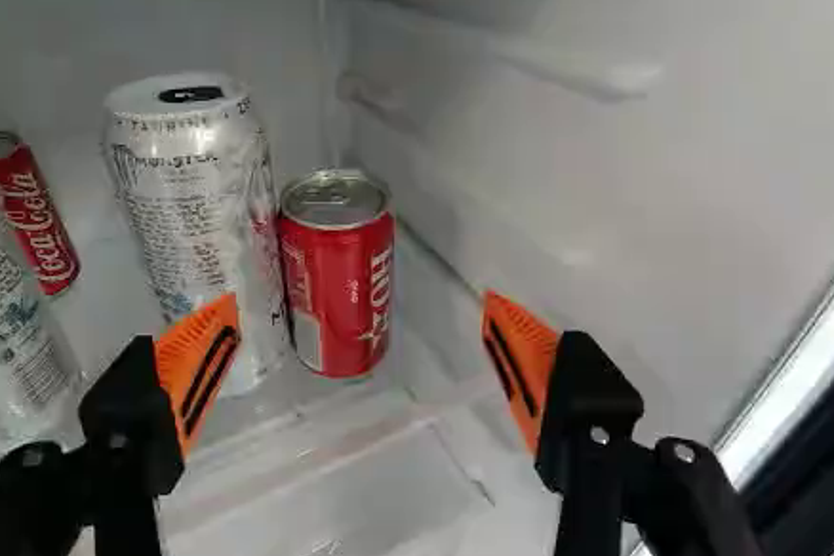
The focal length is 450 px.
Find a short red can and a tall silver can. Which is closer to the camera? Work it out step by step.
Short red can: at (337, 275), depth ~ 21.1 cm
Tall silver can: at (187, 193), depth ~ 17.5 cm
Depths: 17.5 < 21.1
Closer to the camera: tall silver can
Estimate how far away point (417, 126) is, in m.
0.312
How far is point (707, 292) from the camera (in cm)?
17.0
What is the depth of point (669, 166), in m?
0.170
